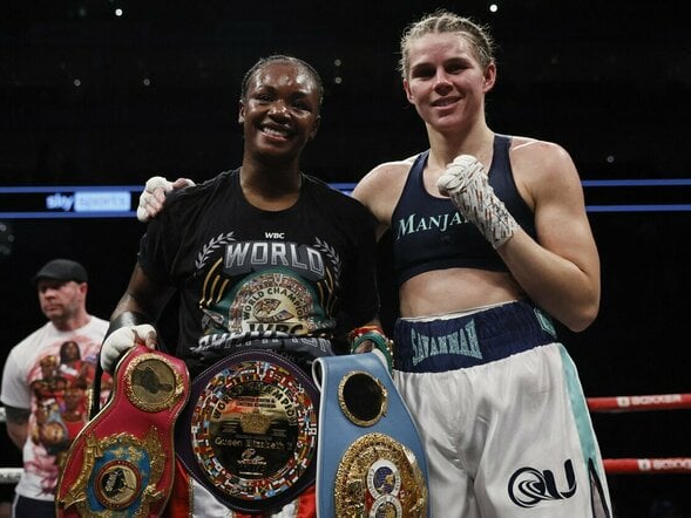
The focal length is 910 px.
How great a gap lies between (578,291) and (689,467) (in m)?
1.58

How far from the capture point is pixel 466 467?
1.61m

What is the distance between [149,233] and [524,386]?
0.72m

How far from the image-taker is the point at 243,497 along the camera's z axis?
1.46 meters

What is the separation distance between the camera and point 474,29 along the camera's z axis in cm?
180

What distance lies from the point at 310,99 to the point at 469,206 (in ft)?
1.15

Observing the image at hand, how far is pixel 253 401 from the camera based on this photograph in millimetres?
1488

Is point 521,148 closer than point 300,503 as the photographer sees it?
No

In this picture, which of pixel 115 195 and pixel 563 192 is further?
pixel 115 195

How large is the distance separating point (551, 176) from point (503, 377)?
381mm

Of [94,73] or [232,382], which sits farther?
[94,73]

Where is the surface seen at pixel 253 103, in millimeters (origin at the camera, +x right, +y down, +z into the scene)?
(-162, -275, 1608)

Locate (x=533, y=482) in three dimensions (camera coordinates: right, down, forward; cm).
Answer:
(32, 38, 154)

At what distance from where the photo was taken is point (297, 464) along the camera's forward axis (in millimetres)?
1482

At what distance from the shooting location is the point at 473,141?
1.79 m

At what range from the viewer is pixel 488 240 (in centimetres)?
158

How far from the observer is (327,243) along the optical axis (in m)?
1.59

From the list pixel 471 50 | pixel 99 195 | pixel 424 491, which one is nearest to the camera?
pixel 424 491

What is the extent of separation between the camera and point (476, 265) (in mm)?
1674

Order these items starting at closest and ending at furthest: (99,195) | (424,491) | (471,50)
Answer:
(424,491), (471,50), (99,195)

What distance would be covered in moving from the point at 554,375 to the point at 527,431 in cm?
11

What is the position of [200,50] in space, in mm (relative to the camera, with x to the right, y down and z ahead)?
(-1003, -1436, 6269)

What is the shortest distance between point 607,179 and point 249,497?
189 inches
